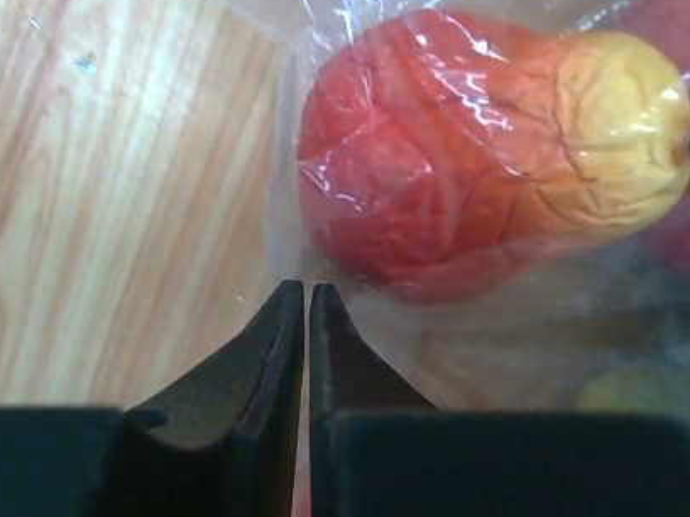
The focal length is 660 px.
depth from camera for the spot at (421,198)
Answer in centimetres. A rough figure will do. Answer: 12 centimetres
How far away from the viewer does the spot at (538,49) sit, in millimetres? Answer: 117 millimetres
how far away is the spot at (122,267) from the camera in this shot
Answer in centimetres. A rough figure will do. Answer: 16 centimetres
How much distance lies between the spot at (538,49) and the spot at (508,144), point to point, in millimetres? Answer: 19 millimetres
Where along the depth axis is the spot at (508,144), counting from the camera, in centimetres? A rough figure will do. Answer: 12 centimetres
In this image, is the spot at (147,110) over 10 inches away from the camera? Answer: No
